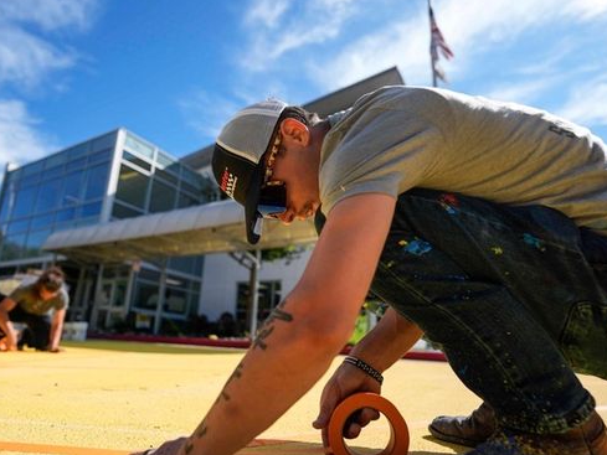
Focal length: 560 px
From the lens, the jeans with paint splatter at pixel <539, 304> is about 82.8 cm away.
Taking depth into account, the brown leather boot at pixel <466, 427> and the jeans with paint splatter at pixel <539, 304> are 41.1 cm apart.
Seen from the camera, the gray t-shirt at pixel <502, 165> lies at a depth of 85.5 cm.
